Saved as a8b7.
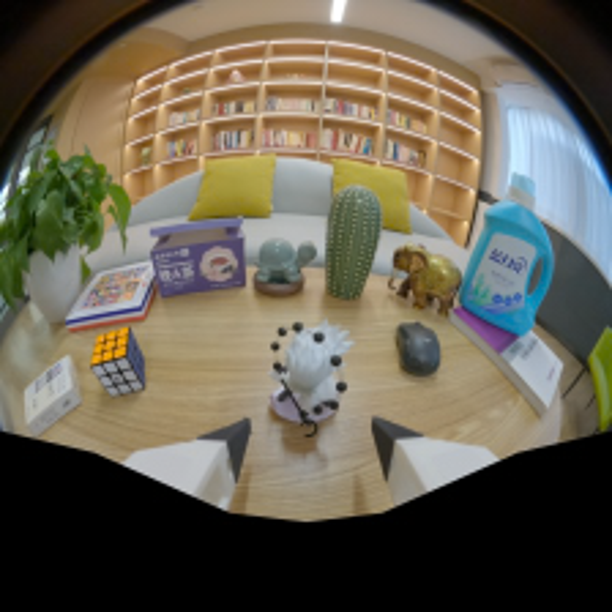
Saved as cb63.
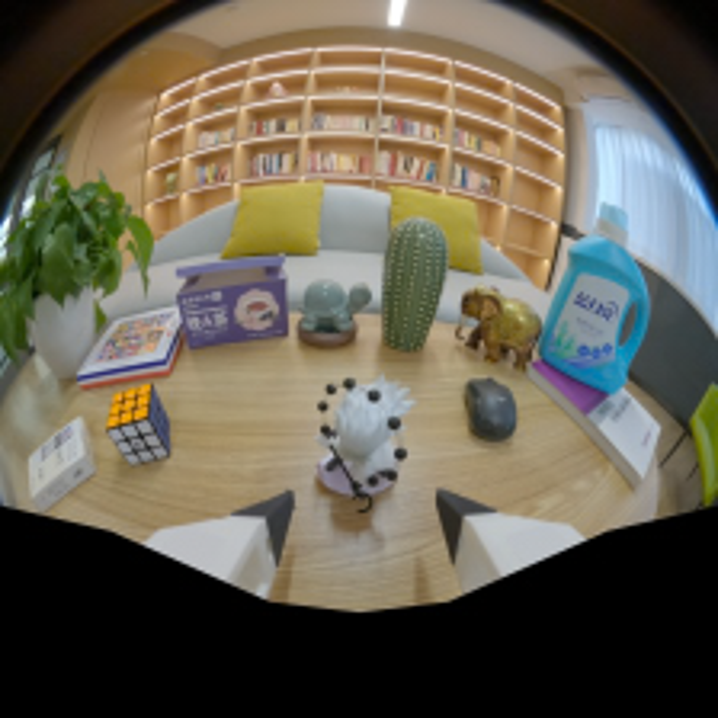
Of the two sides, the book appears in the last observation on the right.
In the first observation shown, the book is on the right.
